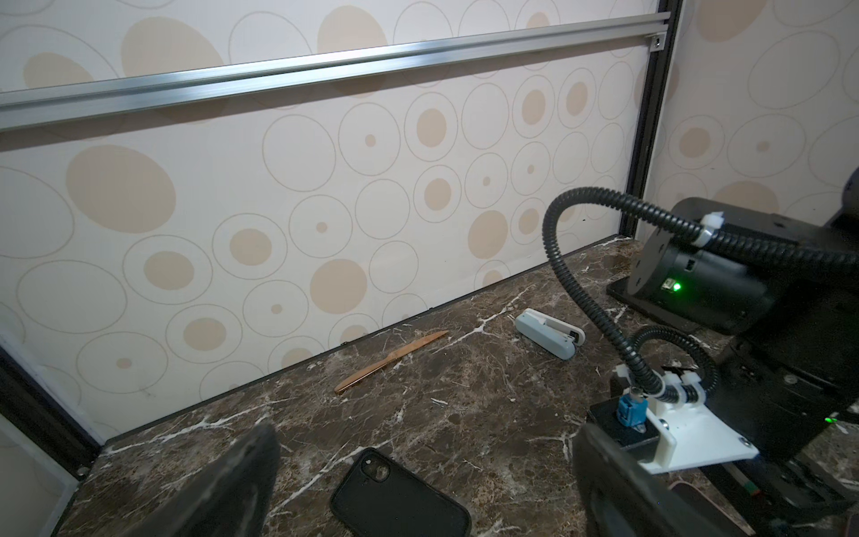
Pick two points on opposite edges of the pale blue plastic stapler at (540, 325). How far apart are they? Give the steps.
Actual size ≈ 9.9 cm
Opposite edges: (521, 314), (576, 347)
Size in pixels = √((576 - 521)² + (347 - 314)²) = 64 px
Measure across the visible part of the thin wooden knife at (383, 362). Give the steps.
Actual size ≈ 20.0 cm
Opposite edges: (334, 390), (440, 331)
Size in pixels = √((440 - 334)² + (390 - 331)²) = 121 px
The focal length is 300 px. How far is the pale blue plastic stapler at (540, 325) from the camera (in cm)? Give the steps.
Depth = focal length · actual size / size in pixels = 300 · 9.9 / 64 = 46.4 cm
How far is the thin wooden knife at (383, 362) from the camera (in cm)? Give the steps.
Depth = focal length · actual size / size in pixels = 300 · 20.0 / 121 = 49.6 cm
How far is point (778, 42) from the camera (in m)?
0.507
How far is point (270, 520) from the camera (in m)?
0.338
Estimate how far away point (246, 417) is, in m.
0.459
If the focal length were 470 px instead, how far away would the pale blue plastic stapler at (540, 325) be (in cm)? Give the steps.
Depth = focal length · actual size / size in pixels = 470 · 9.9 / 64 = 72.7 cm
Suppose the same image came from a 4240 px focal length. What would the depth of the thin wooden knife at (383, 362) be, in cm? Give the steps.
Depth = focal length · actual size / size in pixels = 4240 · 20.0 / 121 = 700.8 cm
